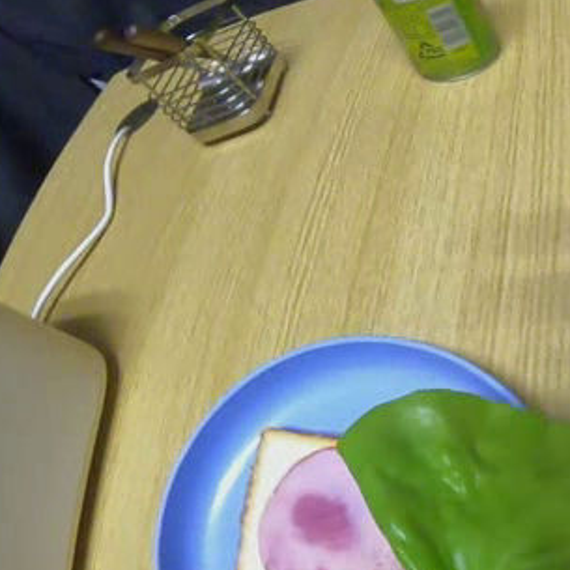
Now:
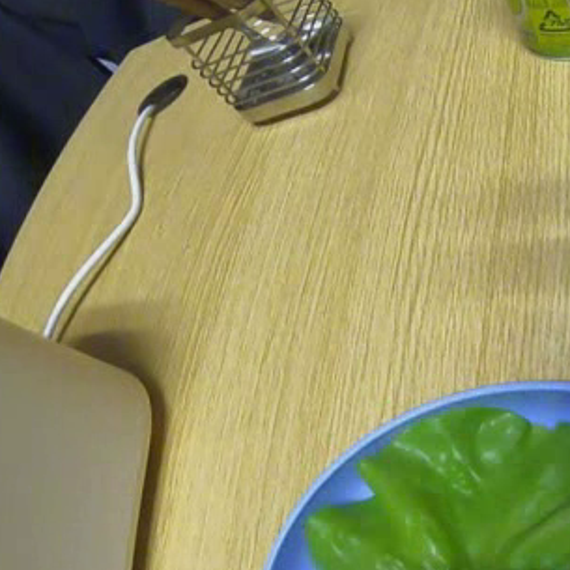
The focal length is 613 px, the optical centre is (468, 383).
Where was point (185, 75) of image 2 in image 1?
[153, 101]
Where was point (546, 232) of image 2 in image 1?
[404, 227]
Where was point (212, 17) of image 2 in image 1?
[158, 59]
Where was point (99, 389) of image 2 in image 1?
[69, 359]
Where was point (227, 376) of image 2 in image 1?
[164, 349]
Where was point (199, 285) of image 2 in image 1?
[151, 276]
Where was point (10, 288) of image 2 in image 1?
[7, 278]
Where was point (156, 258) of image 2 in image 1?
[121, 256]
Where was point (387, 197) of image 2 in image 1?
[293, 203]
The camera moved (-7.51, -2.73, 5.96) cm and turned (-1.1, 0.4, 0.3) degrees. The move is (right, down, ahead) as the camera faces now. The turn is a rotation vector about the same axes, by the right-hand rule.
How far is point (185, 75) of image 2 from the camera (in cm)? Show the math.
In image 1: (153, 101)
Lens distortion: too large to triangulate
Estimated depth ≈ 44.0 cm
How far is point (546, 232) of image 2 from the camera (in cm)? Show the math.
In image 1: (404, 227)
Lens distortion: too large to triangulate
Estimated depth ≈ 27.3 cm
